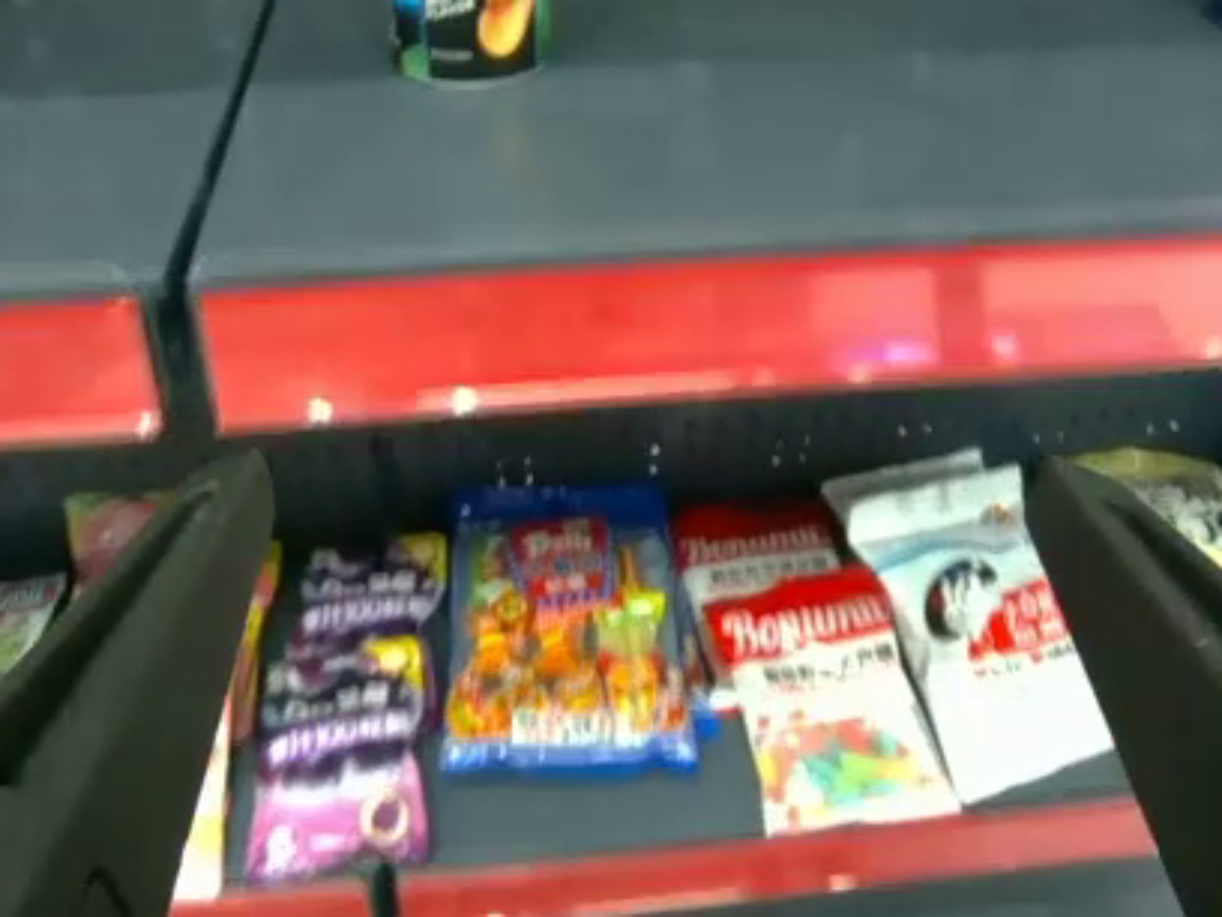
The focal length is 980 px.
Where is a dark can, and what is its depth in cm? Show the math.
Position in the image: (486, 22)
Opposite edges: (393, 28), (546, 28)
Size in pixels = 546 - 393 = 153 px
Physical size: about 5.9 cm
Distance from the camera = focal length * physical size / size in pixels = 980 * 5.9 / 153 = 37.8 cm
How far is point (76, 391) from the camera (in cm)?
29.9
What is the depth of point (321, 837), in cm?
59.0
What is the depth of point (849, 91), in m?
0.378
